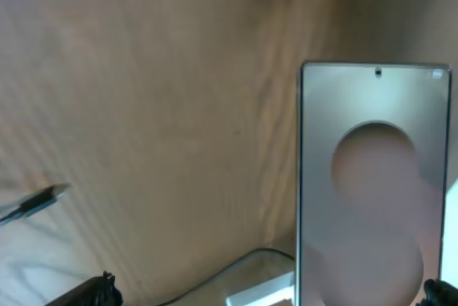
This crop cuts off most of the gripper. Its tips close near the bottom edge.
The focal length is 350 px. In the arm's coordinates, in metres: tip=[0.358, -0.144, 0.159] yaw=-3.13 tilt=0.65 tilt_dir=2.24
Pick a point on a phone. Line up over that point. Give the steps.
Phone: pixel (373, 106)
Spot straight below the gripper: (144, 0)
Offset right in the image ≈ 0.081 m
Offset up in the image ≈ -0.019 m
Image right, in the arm's axes = (cos(yaw), sin(yaw)) = (cos(-3.13), sin(-3.13)) = (-1.000, -0.012)
Image up, in the arm's axes = (-sin(yaw), cos(yaw)) = (0.012, -1.000)
Move = offset right × image right + offset up × image up = 0.081 × (-1.000, -0.012) + (-0.019) × (0.012, -1.000) = (-0.081, 0.018) m
New position = tip + move = (0.358, -0.144) + (-0.081, 0.018) = (0.277, -0.126) m
Length of the move = √((-0.081)² + 0.018²) = 0.083 m
Lined up before moving (within 0.02 m)? 0.083 ≥ 0.02, so no
